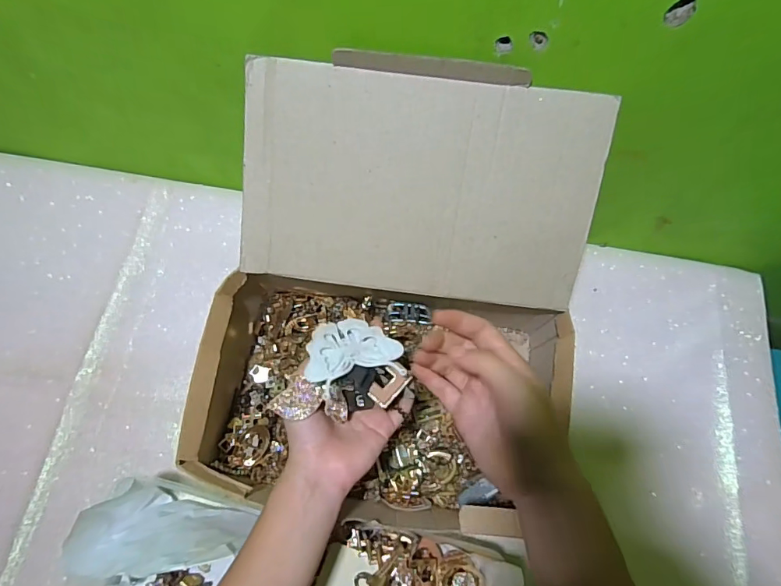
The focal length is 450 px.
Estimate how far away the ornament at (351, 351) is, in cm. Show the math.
Opposite edges: (303, 375), (402, 344)
Real size ≈ 8.2 cm
Size in pixels = √((402 − 303)² + (375 − 344)²) = 104 px
Distance = focal length × real size / size in pixels = 450 × 8.2 / 104 = 35.5 cm
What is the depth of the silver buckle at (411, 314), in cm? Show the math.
Opposite edges: (386, 310), (431, 315)
Real size ≈ 5.1 cm
Size in pixels = √((431 − 386)² + (315 − 310)²) = 45 px
Distance = focal length × real size / size in pixels = 450 × 5.1 / 45 = 51.0 cm
